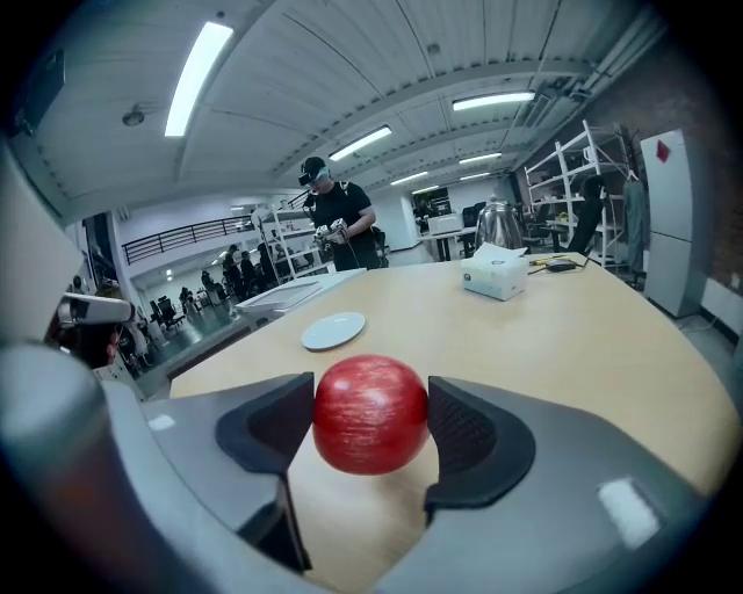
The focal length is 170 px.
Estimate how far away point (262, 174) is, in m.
2.811
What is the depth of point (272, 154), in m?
2.355
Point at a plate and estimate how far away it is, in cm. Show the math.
Position in the image: (333, 332)
Edges: (301, 342), (364, 320)
Size in pixels = √((364 - 301)² + (342 - 320)²) = 67 px
Actual size ≈ 15.3 cm
Distance = focal length · actual size / size in pixels = 170 · 15.3 / 67 = 38.8 cm
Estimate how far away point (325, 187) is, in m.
1.079
